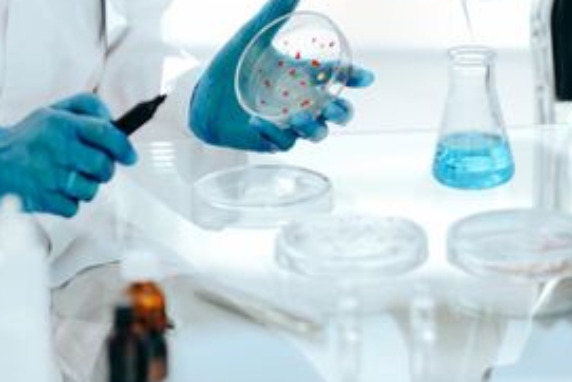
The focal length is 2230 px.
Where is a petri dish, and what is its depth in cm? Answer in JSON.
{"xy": [351, 247], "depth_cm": 137.4}
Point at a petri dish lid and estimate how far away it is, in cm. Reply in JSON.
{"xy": [524, 245], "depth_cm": 138.2}
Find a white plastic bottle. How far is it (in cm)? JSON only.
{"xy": [17, 315], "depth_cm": 118.6}
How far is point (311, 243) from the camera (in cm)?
138.6
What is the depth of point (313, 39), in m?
1.579
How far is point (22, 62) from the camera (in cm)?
172.6
